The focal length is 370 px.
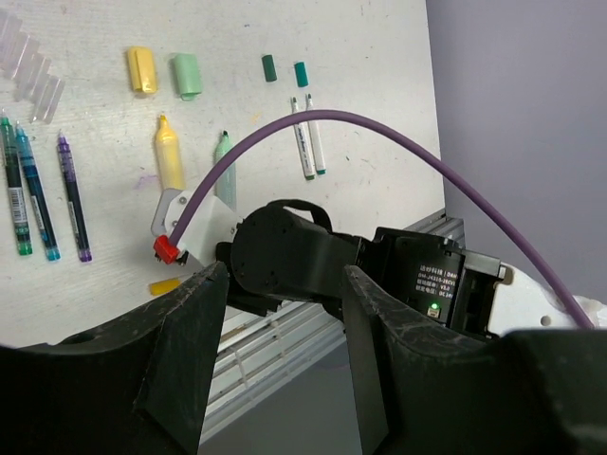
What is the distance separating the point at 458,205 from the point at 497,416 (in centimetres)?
84.3

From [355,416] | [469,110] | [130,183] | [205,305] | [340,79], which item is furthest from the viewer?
[469,110]

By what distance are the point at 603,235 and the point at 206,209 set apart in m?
0.691

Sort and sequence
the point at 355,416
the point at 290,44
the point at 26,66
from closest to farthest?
the point at 26,66, the point at 290,44, the point at 355,416

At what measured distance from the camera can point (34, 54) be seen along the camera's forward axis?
317mm

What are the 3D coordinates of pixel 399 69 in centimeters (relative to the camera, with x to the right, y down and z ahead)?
(17.9, -28.0, 64.3)

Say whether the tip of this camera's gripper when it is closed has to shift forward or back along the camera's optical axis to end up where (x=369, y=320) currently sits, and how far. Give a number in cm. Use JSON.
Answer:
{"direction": "back", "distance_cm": 6.0}

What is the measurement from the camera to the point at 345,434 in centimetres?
63.7

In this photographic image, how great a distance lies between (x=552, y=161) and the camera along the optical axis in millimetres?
650

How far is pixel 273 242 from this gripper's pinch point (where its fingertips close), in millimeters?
81

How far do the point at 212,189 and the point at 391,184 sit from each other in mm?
344

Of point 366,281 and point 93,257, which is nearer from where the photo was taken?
point 366,281

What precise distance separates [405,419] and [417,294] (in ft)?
0.613

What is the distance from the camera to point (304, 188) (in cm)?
52.7

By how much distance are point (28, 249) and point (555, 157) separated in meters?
0.772

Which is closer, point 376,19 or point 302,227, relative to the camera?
point 302,227

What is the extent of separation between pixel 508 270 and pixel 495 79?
1.860 ft

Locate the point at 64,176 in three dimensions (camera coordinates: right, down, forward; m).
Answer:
(-0.211, -0.050, 0.336)

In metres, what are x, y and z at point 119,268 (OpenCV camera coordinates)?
(-0.180, 0.038, 0.376)

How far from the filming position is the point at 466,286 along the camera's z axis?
242 millimetres

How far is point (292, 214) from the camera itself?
0.229 metres

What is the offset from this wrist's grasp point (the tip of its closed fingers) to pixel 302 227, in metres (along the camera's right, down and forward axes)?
(0.009, -0.019, 0.070)

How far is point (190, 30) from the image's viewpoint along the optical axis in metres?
0.402

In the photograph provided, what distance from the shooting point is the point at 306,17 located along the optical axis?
50.4cm

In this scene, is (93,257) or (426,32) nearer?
(93,257)

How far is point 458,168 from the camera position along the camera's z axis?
0.776 meters

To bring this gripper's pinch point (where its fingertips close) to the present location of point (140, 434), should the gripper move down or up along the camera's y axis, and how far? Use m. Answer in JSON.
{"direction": "down", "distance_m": 0.024}
